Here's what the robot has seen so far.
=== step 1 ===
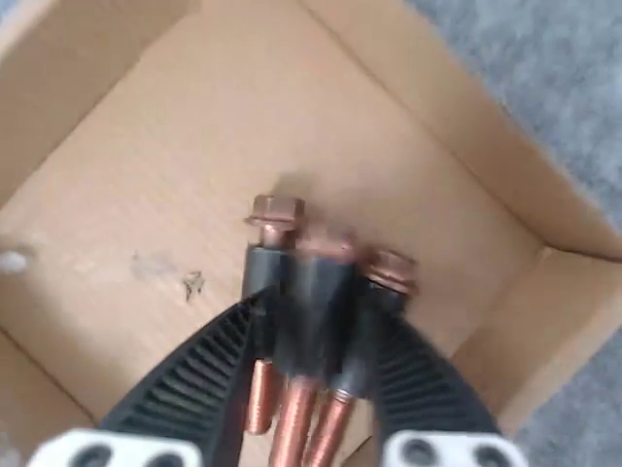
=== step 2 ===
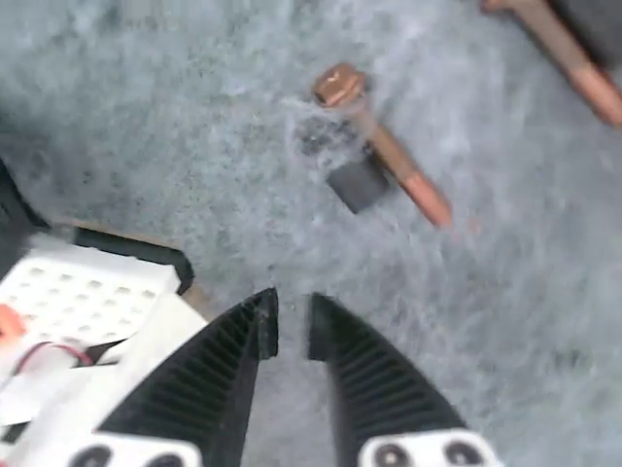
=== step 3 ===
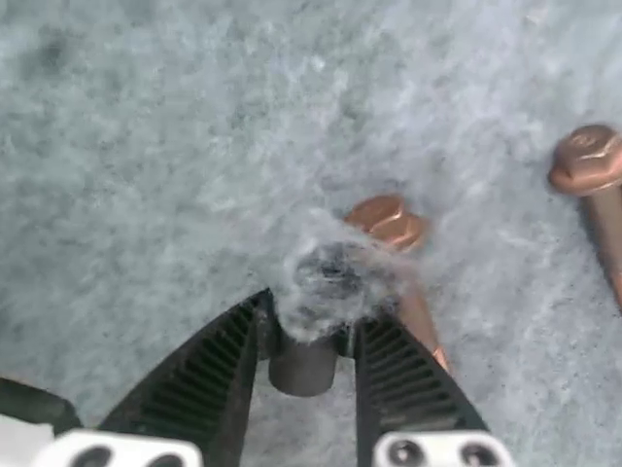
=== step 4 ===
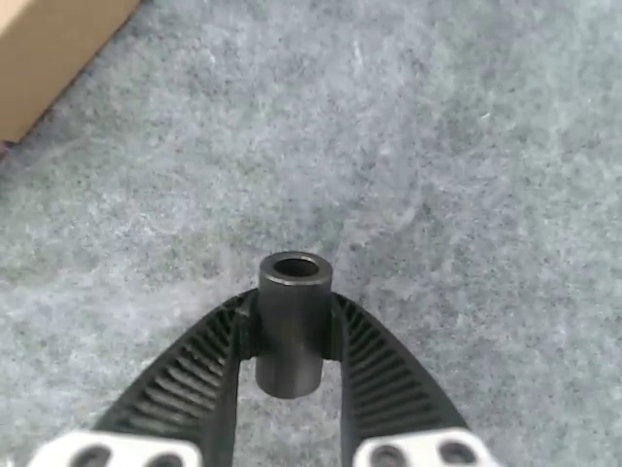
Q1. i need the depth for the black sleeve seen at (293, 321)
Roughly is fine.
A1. 0.11 metres

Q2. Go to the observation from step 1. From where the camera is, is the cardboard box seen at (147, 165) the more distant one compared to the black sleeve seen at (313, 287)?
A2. yes

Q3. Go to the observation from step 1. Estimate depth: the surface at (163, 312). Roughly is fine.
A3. 0.15 metres

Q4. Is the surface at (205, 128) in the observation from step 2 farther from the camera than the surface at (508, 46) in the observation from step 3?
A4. yes

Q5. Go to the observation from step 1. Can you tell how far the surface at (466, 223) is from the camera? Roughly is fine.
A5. 0.16 metres

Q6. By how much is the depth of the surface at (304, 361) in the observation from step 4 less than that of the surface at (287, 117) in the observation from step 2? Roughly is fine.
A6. 0.05 metres

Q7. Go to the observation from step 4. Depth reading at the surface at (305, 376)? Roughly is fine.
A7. 0.12 metres

